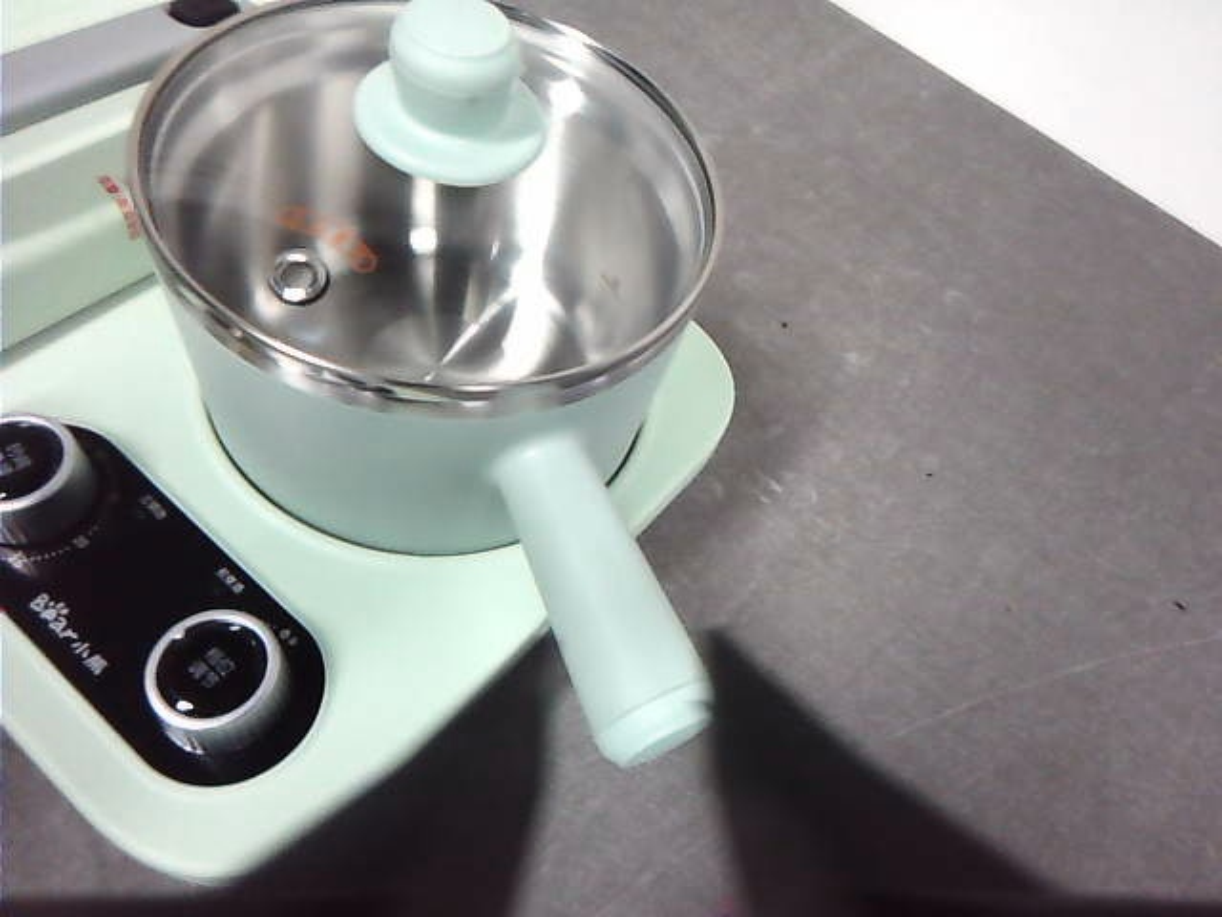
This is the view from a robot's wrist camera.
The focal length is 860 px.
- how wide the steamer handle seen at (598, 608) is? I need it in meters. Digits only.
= 0.03
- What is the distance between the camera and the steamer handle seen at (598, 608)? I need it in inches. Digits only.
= 8
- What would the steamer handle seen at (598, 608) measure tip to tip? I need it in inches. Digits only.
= 3
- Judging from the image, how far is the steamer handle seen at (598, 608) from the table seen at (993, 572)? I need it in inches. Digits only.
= 10
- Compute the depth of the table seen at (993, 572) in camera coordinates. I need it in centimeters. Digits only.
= 39
